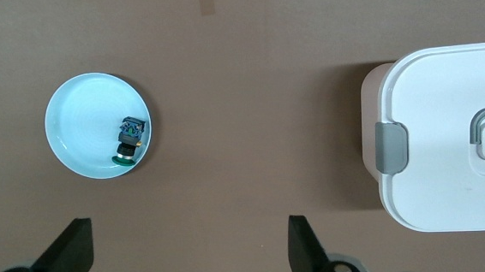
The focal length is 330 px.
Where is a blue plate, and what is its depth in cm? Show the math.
Pixel: (78, 137)
Opposite edges: (44, 125), (151, 125)
Size in the image = 151 - 44 = 107 px
True size ≈ 18.6 cm
Distance from the camera = focal length × true size / size in the image = 330 × 18.6 / 107 = 57.4 cm
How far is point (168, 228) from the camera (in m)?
0.603
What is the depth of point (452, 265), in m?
0.583
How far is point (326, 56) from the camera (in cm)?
54.9
